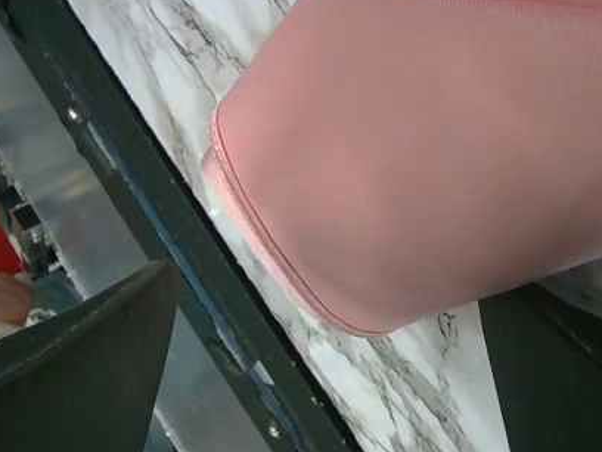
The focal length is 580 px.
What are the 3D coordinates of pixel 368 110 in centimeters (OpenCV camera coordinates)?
(1.4, -2.3, 11.6)

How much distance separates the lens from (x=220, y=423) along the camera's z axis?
503mm

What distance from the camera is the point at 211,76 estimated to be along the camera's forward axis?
0.22m

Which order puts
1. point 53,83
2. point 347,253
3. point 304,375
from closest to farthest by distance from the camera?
1. point 347,253
2. point 304,375
3. point 53,83

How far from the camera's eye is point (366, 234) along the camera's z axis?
134 mm

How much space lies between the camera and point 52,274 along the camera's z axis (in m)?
0.96

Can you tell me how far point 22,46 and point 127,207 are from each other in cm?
14.1

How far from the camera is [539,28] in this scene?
81mm

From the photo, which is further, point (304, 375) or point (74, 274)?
point (74, 274)

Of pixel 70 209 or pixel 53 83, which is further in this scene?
pixel 70 209

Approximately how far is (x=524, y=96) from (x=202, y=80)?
0.16m

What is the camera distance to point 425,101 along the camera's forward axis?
0.10 metres

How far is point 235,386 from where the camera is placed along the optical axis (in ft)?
1.32

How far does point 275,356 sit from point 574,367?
0.25 m

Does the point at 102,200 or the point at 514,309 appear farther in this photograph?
the point at 102,200

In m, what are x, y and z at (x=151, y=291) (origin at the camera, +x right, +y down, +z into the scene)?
(-0.034, 0.015, 0.135)

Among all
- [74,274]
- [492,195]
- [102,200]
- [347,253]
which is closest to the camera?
[492,195]

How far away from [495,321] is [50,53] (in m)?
0.34

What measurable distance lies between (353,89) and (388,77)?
10mm

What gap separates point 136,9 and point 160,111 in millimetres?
51

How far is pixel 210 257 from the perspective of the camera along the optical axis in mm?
329

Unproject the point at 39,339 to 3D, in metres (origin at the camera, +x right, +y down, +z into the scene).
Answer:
(-0.043, 0.018, 0.100)

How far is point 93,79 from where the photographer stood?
0.34 metres
